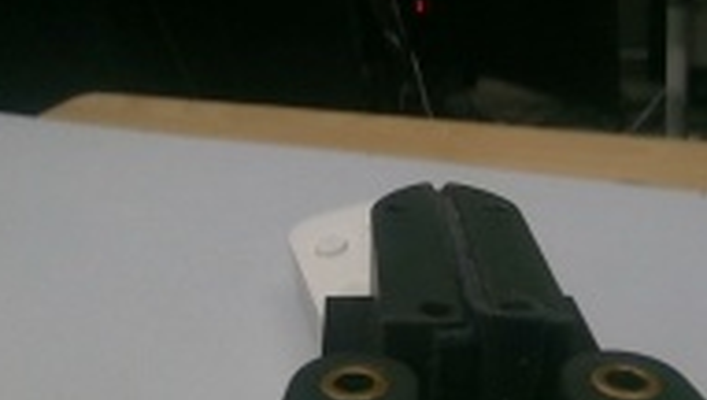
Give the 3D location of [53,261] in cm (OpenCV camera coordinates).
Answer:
(-17.2, 3.5, 46.1)

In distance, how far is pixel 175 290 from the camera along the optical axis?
1.354ft

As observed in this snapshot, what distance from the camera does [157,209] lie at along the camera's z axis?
0.50 metres

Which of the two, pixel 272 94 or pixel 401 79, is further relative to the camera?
pixel 401 79

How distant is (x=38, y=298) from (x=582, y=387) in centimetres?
40.4

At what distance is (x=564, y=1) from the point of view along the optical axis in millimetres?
2072

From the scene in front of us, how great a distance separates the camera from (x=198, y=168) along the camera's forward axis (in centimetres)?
54.8

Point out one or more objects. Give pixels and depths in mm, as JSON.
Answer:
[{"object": "strip", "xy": [331, 253], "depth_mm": 360}]

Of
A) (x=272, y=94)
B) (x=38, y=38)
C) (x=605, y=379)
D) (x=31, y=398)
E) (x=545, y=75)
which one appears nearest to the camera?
(x=605, y=379)

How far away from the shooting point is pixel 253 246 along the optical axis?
44.2 cm

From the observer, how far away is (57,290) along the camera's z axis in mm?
431

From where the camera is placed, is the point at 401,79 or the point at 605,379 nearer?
the point at 605,379

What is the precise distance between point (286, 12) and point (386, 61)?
16.91 inches

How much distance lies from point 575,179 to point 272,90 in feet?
4.70

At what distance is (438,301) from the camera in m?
0.08

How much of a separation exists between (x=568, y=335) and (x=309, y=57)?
173.2cm

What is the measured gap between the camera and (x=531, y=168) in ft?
1.61

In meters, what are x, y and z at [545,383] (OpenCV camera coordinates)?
(0.018, 0.017, 0.075)
